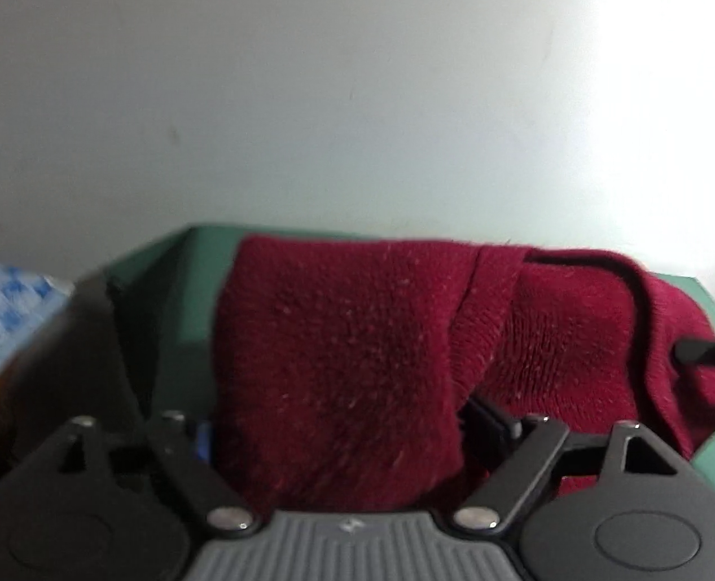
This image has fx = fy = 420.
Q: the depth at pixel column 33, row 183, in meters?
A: That's 0.275 meters.
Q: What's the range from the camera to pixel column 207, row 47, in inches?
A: Its depth is about 10.1 inches.
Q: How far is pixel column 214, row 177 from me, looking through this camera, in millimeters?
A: The depth is 327 millimeters.
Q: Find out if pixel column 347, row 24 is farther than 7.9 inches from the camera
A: yep
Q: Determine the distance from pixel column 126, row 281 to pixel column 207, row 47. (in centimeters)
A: I get 22.7 centimeters.
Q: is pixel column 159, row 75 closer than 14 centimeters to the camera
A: nope
